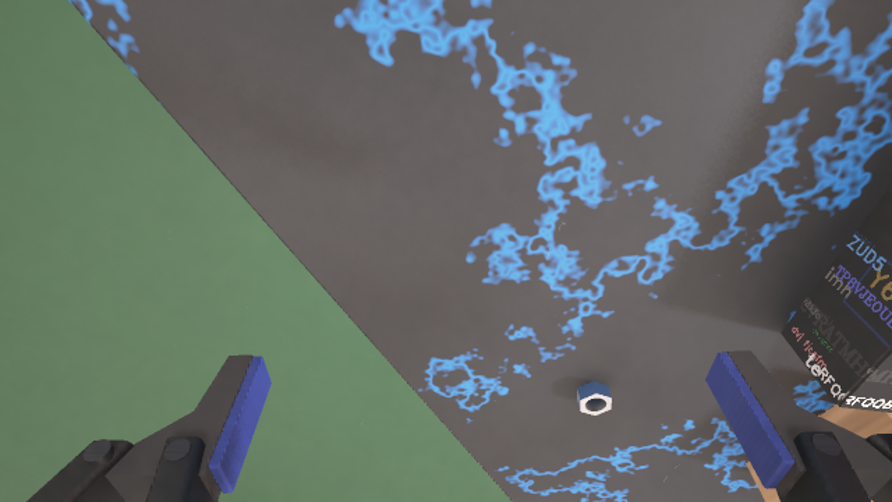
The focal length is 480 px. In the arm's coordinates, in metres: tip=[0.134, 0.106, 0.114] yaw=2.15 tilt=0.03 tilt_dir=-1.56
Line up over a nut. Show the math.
Nut: at (594, 403)
Spot straight below the gripper: (480, 235)
Gap right in the image ≈ 0.051 m
Gap up in the image ≈ -0.084 m
Image right, in the arm's axes = (cos(yaw), sin(yaw)) = (cos(2.15), sin(2.15)) = (-0.547, 0.837)
Image up, in the arm's axes = (-sin(yaw), cos(yaw)) = (-0.837, -0.547)
Move = gap right × image right + gap up × image up = 0.051 × (-0.547, 0.837) + (-0.084) × (-0.837, -0.547) = (0.042, 0.089) m
Goal = tip + move = (0.134, 0.106) + (0.042, 0.089) = (0.176, 0.195) m
Length of the move = √(0.042² + 0.089²) = 0.098 m
Lined up already (within 0.02 m)? 0.098 ≥ 0.02, so no
